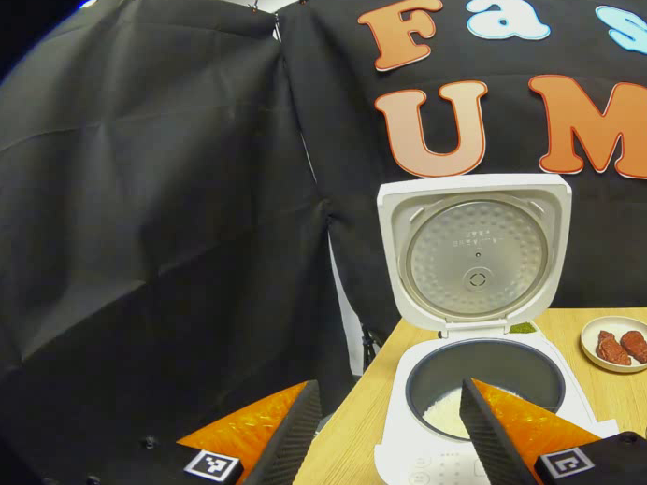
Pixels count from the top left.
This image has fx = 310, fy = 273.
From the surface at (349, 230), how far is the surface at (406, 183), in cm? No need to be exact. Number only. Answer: 70
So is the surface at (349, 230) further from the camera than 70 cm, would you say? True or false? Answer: True.
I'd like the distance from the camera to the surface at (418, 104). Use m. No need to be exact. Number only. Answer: 0.73
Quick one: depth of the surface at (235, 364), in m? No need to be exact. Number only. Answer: 0.71
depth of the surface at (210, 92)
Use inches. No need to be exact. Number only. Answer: 26
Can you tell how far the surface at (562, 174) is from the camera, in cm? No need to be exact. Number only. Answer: 53
